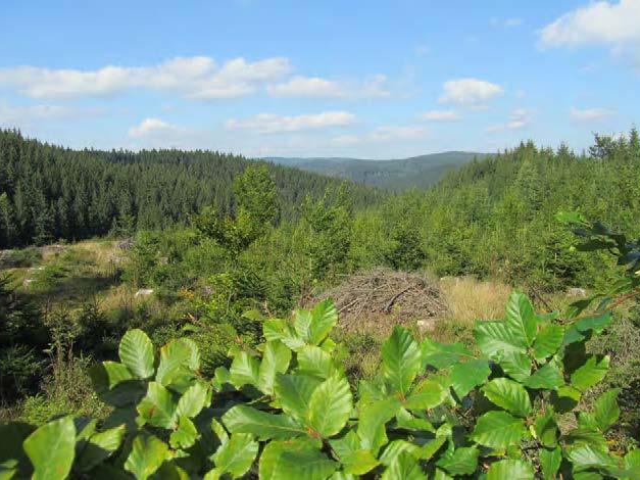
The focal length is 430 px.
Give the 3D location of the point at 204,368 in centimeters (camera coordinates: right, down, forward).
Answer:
(-44, 49, 165)

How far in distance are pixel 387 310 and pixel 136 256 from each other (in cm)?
1423

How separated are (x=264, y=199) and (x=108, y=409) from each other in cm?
1864

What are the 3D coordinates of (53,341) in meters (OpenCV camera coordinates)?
(-4.24, 1.62, 6.91)

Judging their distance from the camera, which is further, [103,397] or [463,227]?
[463,227]

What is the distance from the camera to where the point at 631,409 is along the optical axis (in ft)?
7.13

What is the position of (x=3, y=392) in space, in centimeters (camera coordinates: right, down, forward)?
(-401, 193, 550)

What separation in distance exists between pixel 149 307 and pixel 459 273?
33.6 ft

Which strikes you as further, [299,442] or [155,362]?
[155,362]

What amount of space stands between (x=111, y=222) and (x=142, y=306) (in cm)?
5284

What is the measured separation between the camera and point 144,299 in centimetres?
1518

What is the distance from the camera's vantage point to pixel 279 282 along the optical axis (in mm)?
8514

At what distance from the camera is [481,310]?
757cm

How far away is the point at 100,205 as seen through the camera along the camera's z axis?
57.9 m

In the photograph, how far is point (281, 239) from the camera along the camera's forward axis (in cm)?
2693

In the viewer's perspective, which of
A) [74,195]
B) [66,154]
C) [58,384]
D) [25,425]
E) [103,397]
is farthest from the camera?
[66,154]

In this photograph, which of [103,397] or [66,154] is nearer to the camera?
[103,397]

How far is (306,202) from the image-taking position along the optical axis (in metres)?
19.8

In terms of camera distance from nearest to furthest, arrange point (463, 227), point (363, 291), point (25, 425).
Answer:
point (25, 425) → point (363, 291) → point (463, 227)

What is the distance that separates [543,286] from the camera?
36.7 feet

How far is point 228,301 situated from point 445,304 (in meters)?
4.23

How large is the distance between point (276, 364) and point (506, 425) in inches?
15.7

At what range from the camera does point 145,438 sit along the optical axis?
558 mm
